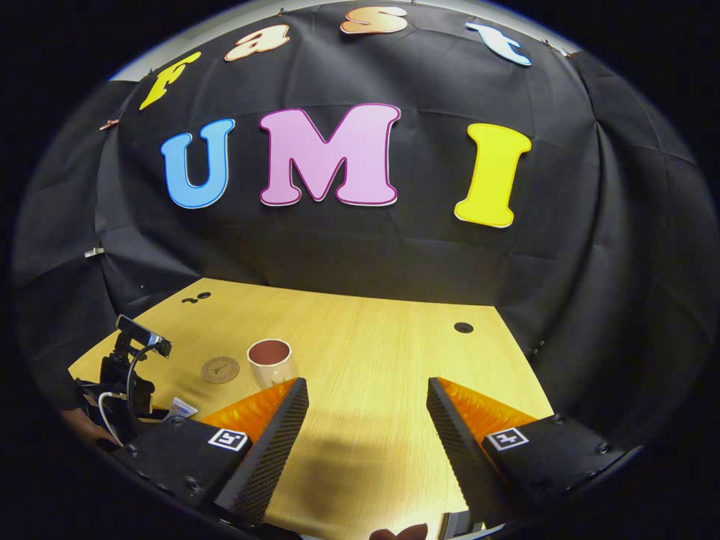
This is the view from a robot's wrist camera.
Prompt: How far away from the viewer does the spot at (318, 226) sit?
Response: Depth: 644mm.

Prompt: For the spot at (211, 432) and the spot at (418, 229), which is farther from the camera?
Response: The spot at (418, 229) lies farther out.

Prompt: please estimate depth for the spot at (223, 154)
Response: 556mm or so.

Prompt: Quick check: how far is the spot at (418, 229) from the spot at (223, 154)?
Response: It's about 621mm.

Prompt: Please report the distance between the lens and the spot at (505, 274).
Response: It's about 614mm away.

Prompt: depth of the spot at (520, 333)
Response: About 698mm from the camera.

